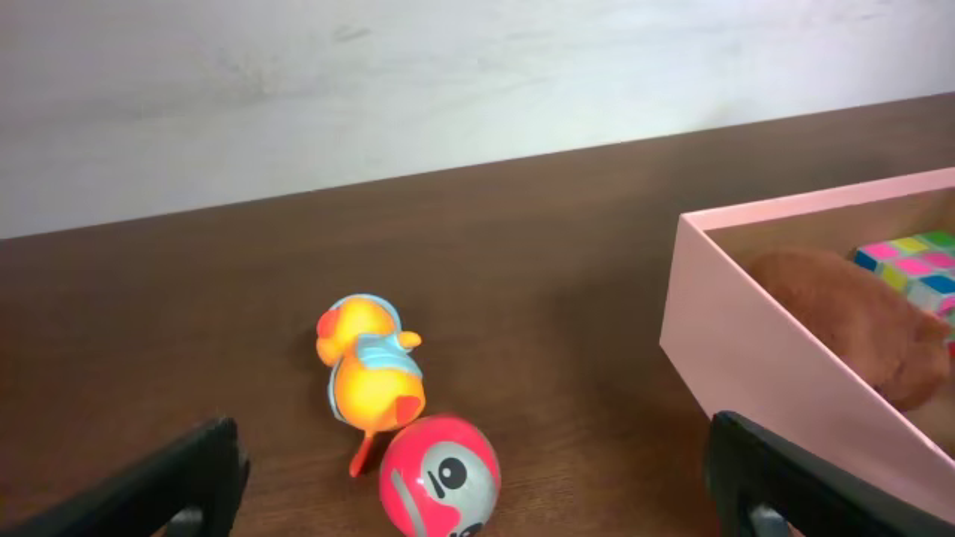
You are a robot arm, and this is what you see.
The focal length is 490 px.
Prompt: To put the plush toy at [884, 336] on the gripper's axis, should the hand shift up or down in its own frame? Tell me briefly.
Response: It's down in the gripper's frame.

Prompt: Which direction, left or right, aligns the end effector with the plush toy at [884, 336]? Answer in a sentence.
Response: To grasp the plush toy at [884, 336], the jaws have to slide right.

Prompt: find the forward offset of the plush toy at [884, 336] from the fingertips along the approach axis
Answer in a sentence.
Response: The approach-axis offset between the TCP and the plush toy at [884, 336] is 0.126 m.

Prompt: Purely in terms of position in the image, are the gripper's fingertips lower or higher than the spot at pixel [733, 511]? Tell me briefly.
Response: The gripper's fingertips are higher in the image.

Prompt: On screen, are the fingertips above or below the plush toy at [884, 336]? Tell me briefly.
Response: The fingertips appear below the plush toy at [884, 336] in the shot.

